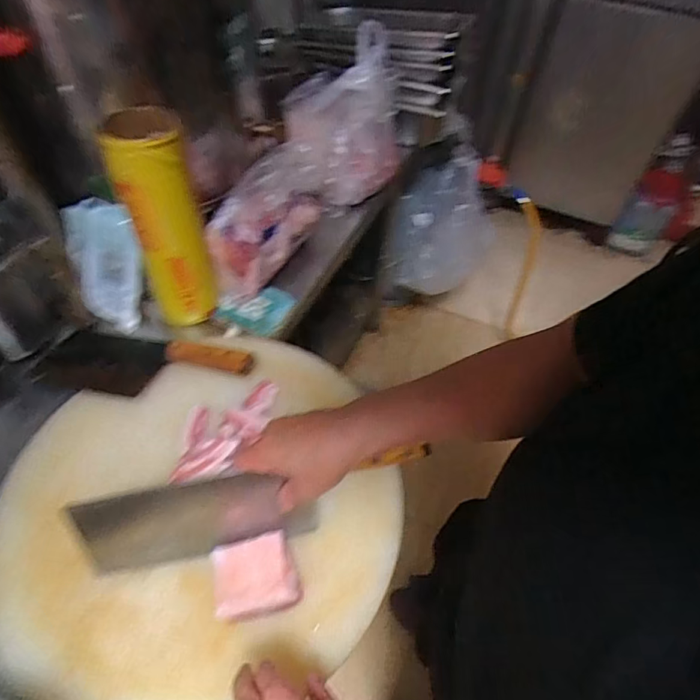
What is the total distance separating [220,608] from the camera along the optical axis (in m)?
0.40

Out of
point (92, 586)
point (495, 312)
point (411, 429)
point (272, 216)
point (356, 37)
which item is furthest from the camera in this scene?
point (495, 312)

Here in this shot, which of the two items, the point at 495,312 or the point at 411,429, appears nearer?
the point at 411,429

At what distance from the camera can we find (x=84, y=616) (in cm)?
41.1

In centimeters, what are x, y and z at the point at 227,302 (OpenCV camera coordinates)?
(-18.6, -7.3, 69.7)

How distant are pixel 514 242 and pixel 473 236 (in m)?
0.40

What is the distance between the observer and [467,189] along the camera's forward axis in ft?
4.05

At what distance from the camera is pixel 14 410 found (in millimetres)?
588

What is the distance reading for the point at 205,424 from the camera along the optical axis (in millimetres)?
519

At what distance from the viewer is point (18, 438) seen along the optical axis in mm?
581

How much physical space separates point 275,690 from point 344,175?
0.72 m

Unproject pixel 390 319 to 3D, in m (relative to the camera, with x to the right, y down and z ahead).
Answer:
(0.149, -0.114, 1.681)

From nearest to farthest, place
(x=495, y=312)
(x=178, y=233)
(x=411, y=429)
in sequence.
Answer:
1. (x=411, y=429)
2. (x=178, y=233)
3. (x=495, y=312)

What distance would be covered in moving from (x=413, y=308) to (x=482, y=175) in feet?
1.90

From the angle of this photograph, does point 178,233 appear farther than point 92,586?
Yes

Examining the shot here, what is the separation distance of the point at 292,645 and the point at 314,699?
66mm

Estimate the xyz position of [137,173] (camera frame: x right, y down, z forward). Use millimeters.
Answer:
(-222, -184, 478)

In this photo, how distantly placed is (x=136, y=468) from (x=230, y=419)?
0.11m

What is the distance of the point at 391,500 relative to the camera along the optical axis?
18.48 inches

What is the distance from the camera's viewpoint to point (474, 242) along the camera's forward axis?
139.6 centimetres

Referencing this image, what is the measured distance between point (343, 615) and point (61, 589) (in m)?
0.26

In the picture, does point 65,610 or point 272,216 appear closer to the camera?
point 65,610

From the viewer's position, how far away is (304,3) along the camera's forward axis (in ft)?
4.48
